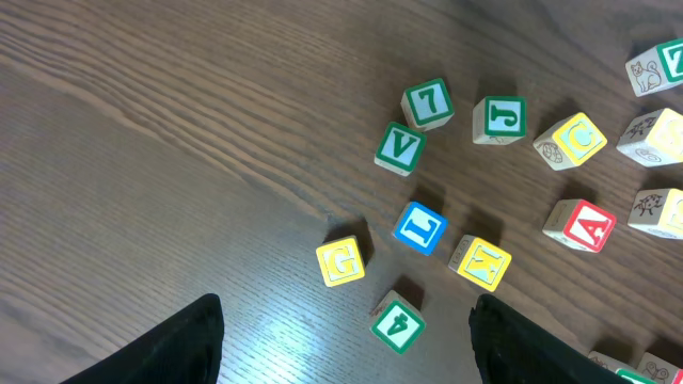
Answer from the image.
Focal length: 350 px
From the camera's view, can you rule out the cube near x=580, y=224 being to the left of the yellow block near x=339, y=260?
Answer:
yes
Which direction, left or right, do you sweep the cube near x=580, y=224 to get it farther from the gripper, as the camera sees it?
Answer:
right
